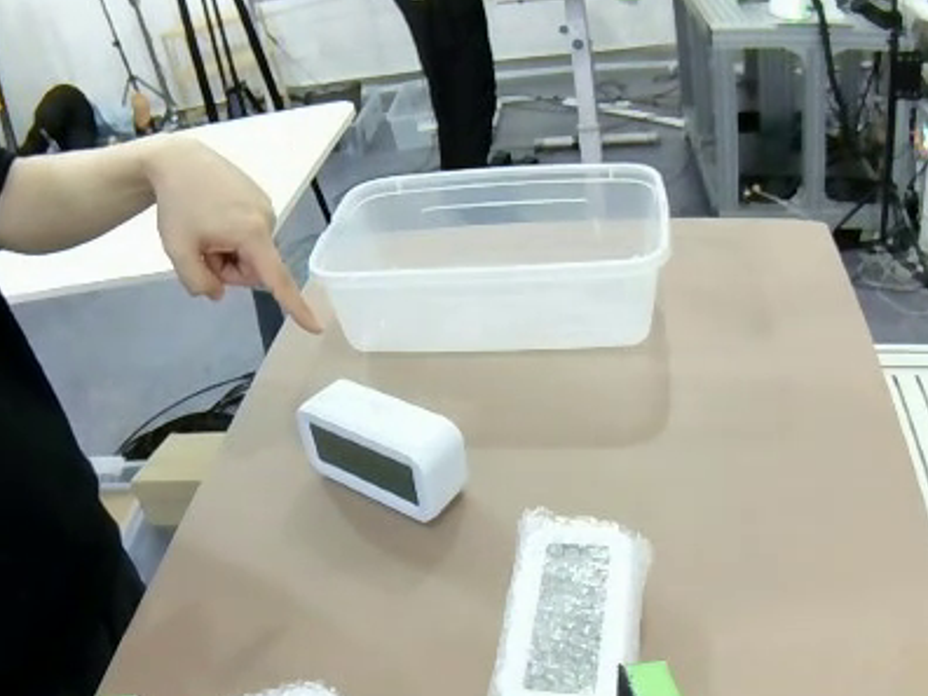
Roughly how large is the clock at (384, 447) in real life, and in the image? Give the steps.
Physical size ≈ 14.0 cm
Edge pixels: (301, 410), (466, 484)
Size in the image = √((466 - 301)² + (484 - 410)²) = 181 px
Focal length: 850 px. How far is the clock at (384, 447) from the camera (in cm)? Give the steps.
Depth = focal length · physical size / size in the image = 850 · 14.0 / 181 = 65.7 cm
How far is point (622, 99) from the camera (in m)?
3.468
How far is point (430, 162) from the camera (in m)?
3.251
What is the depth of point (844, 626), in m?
0.495
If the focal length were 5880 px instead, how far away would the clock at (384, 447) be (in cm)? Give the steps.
Depth = focal length · physical size / size in the image = 5880 · 14.0 / 181 = 454.8 cm
